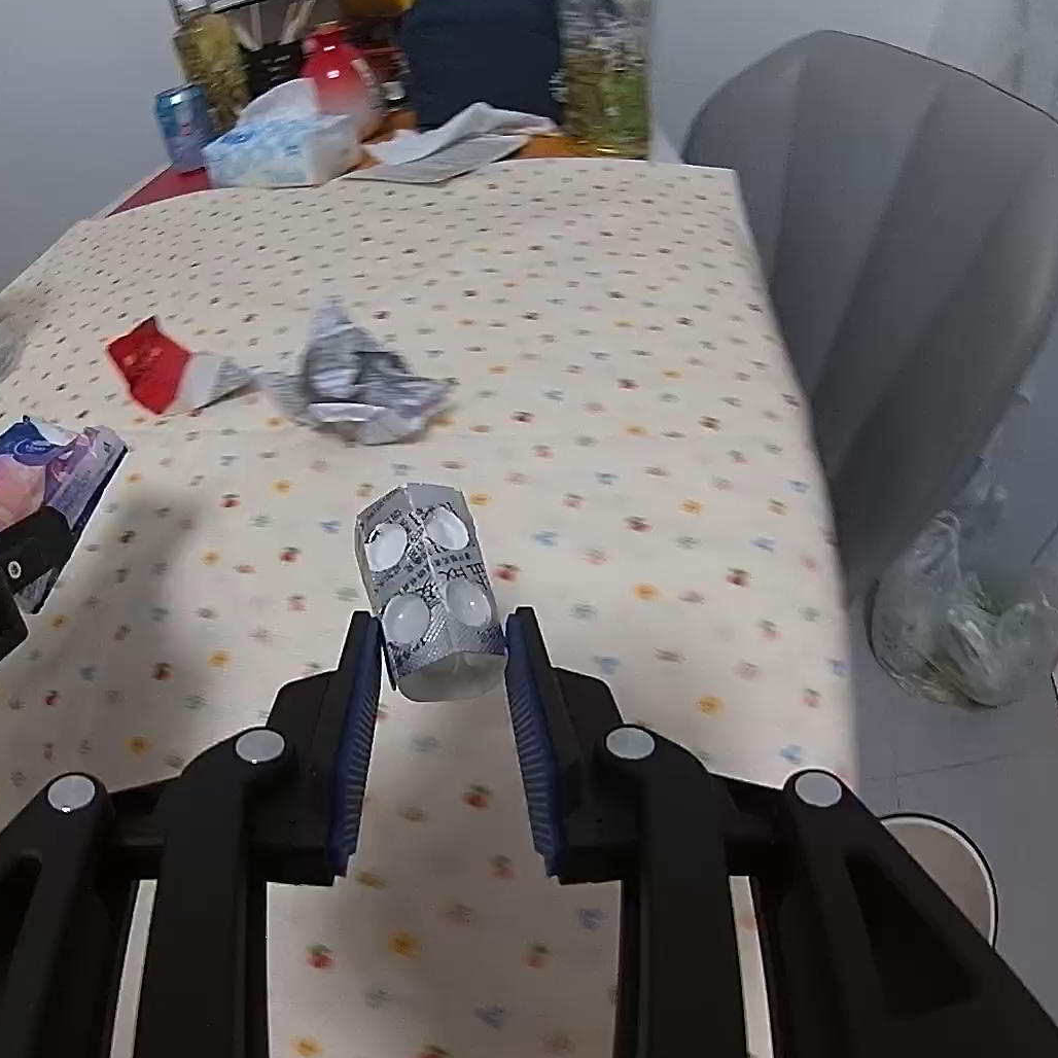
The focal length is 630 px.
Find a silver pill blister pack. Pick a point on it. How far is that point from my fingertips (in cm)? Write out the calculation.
Where the fingertips would meet: at (442, 638), depth: about 12.9 cm
Silver pill blister pack: at (433, 593), depth: about 12.6 cm
Ahead = object depth - fingertip depth = 12.6 - 12.9 = -0.3 cm
Right of the fingertips: about -0.2 cm
Down from the fingertips: about -1.0 cm
Total distance = sqrt(ahead^2 + right^2 + down^2) = sqrt((-0.3)^2 + (-0.2)^2 + (-1.0)^2) = 1.1 cm
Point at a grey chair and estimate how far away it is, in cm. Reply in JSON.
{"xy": [902, 243], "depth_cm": 46.2}
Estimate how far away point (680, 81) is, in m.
0.800
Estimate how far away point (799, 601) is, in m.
0.208
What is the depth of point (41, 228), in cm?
114.9
